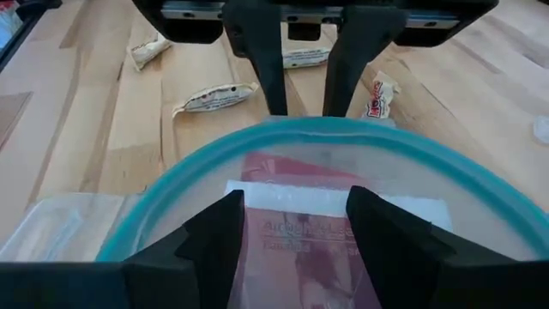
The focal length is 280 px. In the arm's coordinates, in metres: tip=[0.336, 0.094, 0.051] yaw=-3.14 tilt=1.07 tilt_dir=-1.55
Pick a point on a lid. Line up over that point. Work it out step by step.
Lid: pixel (296, 160)
Spot straight below the gripper: (298, 220)
Gap right in the picture ~ 0.000 m
Gap up in the picture ~ 0.025 m
Picture right, in the arm's axes = (cos(yaw), sin(yaw)) = (cos(-3.14), sin(-3.14)) = (-1.000, -0.002)
Picture up, in the arm's axes = (-sin(yaw), cos(yaw)) = (0.002, -1.000)
Move = gap right * picture right + gap up * picture up = 0.000 * (-1.000, -0.002) + 0.025 * (0.002, -1.000) = (0.000, -0.025) m
Target = tip + move = (0.336, 0.094) + (0.000, -0.025) = (0.336, 0.069) m
Distance to move = sqrt(0.000**2 + (-0.025)**2) = 0.025 m
Already lined up (within 0.02 m)? 0.025 >= 0.02, so no
